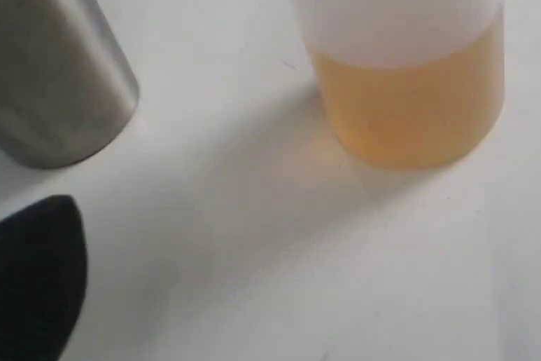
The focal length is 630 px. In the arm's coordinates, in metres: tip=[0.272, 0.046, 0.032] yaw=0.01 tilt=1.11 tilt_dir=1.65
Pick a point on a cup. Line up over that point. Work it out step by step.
Cup: pixel (2, 22)
Going straight down, the gripper lands: below the picture
Offset right in the picture ≈ -0.108 m
Offset up in the picture ≈ 0.087 m
Picture right, in the arm's axes = (cos(yaw), sin(yaw)) = (cos(0.01), sin(0.01)) = (1.000, 0.010)
Picture up, in the arm's axes = (-sin(yaw), cos(yaw)) = (-0.010, 1.000)
Move = offset right * picture right + offset up * picture up = -0.108 * (1.000, 0.010) + 0.087 * (-0.010, 1.000) = (-0.109, 0.086) m
New position = tip + move = (0.272, 0.046) + (-0.109, 0.086) = (0.163, 0.132) m
Distance to move = sqrt((-0.109)^2 + 0.086^2) = 0.139 m
Lined up before moving (within 0.02 m)? 0.139 >= 0.02, so no
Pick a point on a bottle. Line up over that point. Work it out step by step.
Bottle: pixel (405, 15)
Going straight down, the gripper lands: below the picture
Offset right in the picture ≈ 0.014 m
Offset up in the picture ≈ 0.066 m
Picture right, in the arm's axes = (cos(yaw), sin(yaw)) = (cos(0.01), sin(0.01)) = (1.000, 0.010)
Picture up, in the arm's axes = (-sin(yaw), cos(yaw)) = (-0.010, 1.000)
Move = offset right * picture right + offset up * picture up = 0.014 * (1.000, 0.010) + 0.066 * (-0.010, 1.000) = (0.013, 0.066) m
New position = tip + move = (0.272, 0.046) + (0.013, 0.066) = (0.285, 0.112) m
Distance to move = sqrt(0.013^2 + 0.066^2) = 0.067 m
Lined up before moving (within 0.02 m)? 0.067 >= 0.02, so no
